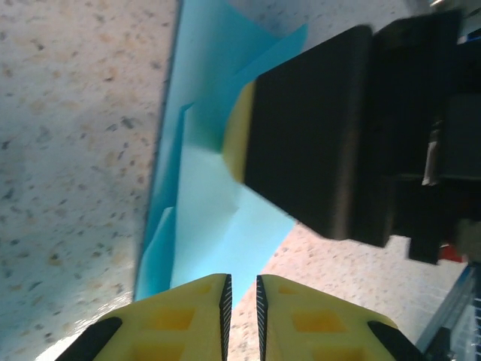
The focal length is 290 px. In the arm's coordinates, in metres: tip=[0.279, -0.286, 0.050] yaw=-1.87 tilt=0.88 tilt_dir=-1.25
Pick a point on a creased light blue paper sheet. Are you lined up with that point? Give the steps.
Creased light blue paper sheet: pixel (222, 50)
Spot straight below the gripper: (176, 261)
Gap right in the picture ≈ 0.023 m
Gap up in the picture ≈ 0.094 m
Picture right, in the arm's axes = (cos(yaw), sin(yaw)) = (cos(-1.87), sin(-1.87)) = (-0.295, -0.956)
Picture up, in the arm's axes = (-sin(yaw), cos(yaw)) = (0.956, -0.295)
Move = gap right × picture right + gap up × picture up = 0.023 × (-0.295, -0.956) + 0.094 × (0.956, -0.295) = (0.083, -0.050) m
Goal = tip + move = (0.279, -0.286) + (0.083, -0.050) = (0.362, -0.336) m
Length of the move = √(0.083² + (-0.050)²) = 0.097 m
Lined up (within 0.02 m)? 0.097 ≥ 0.02, so no
